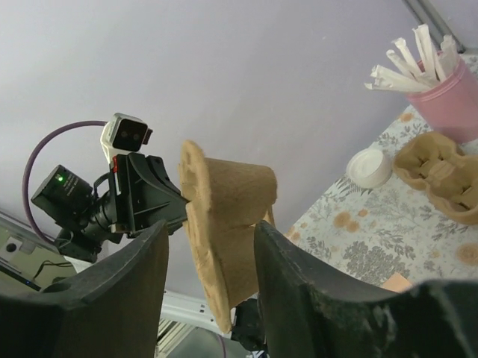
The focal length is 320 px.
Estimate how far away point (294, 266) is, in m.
0.09
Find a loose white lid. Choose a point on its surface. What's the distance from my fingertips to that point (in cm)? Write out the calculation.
Where the fingertips would meet: at (211, 222), depth ≈ 14.9 cm
Loose white lid: at (368, 167), depth ≈ 73.6 cm
Ahead = object depth - fingertip depth = 73.6 - 14.9 = 58.7 cm
Right of the fingertips ≈ 35.7 cm
Down from the fingertips ≈ -5.3 cm
Total distance = sqrt(ahead^2 + right^2 + down^2) = sqrt(58.7^2 + 35.7^2 + (-5.3)^2) = 68.9 cm
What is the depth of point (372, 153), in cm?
74.8
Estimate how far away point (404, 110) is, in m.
0.85
